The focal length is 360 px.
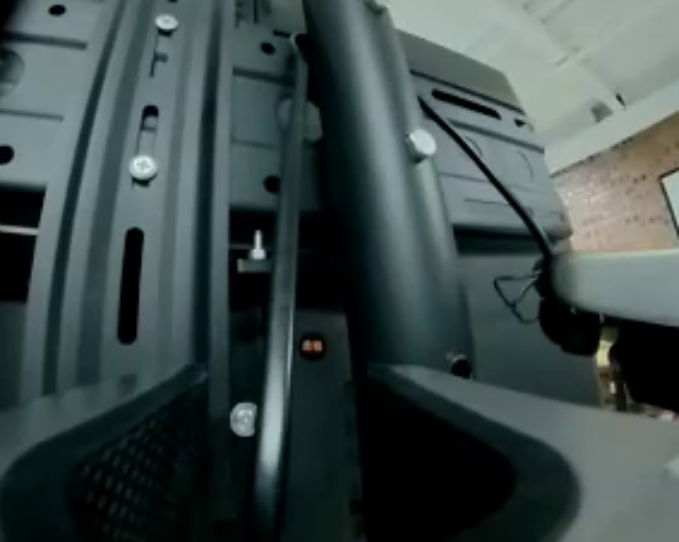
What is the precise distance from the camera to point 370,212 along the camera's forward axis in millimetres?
138

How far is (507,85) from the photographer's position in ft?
1.761

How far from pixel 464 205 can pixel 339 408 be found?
146mm

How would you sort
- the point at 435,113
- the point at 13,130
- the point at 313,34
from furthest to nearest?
1. the point at 435,113
2. the point at 313,34
3. the point at 13,130

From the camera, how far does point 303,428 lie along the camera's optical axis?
20.3cm

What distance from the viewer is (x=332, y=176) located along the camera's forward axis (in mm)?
154

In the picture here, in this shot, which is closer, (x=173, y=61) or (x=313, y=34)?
(x=173, y=61)

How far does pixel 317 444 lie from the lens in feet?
0.673

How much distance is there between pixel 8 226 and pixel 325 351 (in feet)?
0.584

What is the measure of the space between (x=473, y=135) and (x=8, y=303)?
0.312 metres

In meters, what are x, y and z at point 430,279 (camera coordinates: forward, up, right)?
(0.133, -0.003, 0.033)

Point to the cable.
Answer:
(277, 384)

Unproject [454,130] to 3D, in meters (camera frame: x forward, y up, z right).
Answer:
(0.225, 0.090, 0.079)

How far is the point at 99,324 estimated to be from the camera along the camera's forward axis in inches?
4.43

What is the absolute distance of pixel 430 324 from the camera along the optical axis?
136mm

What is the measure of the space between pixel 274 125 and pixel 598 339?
7.16 inches

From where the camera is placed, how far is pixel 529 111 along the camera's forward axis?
9.254 ft
